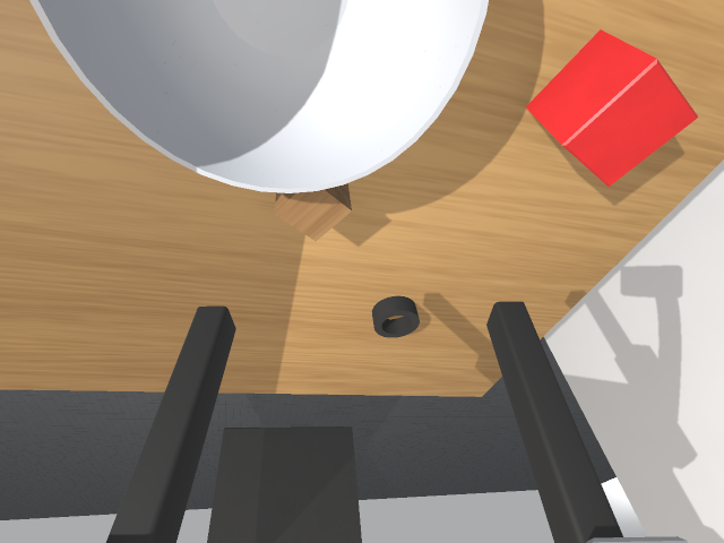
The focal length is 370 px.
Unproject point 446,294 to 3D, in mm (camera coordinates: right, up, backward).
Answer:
(88, -24, -388)

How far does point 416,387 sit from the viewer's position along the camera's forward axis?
53.7 centimetres

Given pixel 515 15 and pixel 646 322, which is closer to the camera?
pixel 515 15

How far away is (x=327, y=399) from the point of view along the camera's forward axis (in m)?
2.293

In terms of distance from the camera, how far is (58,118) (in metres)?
0.225

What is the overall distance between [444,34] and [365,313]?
274 mm

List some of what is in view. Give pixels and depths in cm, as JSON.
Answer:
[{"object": "cube", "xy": [612, 106], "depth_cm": 19.9}, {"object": "block", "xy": [313, 209], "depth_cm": 24.8}]

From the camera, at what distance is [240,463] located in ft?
7.574

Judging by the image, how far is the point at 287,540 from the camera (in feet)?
6.895

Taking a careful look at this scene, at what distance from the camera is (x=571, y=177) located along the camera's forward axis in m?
0.296

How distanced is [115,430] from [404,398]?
1.794 metres

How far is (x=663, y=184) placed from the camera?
31.1 centimetres

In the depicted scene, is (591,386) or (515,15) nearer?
(515,15)

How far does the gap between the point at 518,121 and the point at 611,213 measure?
0.142m

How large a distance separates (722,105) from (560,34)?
0.482 ft

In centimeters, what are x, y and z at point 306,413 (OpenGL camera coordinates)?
(-36.0, -91.3, -240.2)

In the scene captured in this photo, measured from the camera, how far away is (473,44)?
16.3 cm

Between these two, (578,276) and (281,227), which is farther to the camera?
(578,276)
